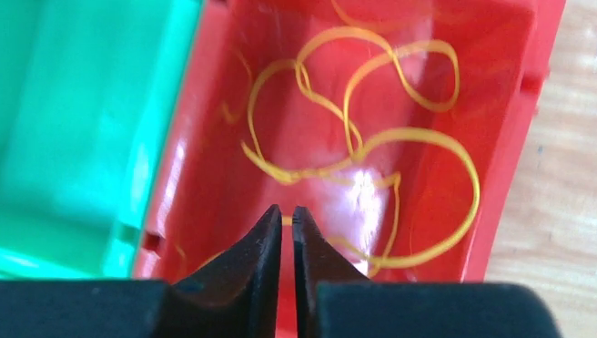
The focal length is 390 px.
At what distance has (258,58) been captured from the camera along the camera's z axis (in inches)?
7.67

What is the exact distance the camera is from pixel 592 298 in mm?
213

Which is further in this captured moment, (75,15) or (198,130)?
(75,15)

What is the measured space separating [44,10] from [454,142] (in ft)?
0.730

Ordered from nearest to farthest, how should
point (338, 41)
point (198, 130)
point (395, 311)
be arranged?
point (395, 311) → point (198, 130) → point (338, 41)

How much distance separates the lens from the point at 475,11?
14.5cm

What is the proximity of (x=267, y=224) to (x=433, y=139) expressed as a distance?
115mm

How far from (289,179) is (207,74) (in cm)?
9.0

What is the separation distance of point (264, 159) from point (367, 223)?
6.6 cm

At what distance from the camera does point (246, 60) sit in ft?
0.568

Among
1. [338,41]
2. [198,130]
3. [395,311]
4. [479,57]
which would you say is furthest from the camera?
[338,41]

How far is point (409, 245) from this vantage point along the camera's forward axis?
191mm

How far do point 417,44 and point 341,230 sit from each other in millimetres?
106

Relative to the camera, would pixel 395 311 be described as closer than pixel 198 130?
Yes

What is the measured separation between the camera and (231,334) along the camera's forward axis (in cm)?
5.1

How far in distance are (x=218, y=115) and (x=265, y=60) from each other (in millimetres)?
68

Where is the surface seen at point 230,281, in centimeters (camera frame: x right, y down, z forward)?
(-1.4, 2.3, 7.9)

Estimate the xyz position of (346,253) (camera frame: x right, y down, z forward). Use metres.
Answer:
(0.026, 0.046, 0.214)

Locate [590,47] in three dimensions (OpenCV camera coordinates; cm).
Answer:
(15.7, -6.5, 20.6)

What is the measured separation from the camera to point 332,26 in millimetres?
206

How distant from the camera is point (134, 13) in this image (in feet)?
0.690

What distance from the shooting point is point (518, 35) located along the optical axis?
5.39 inches
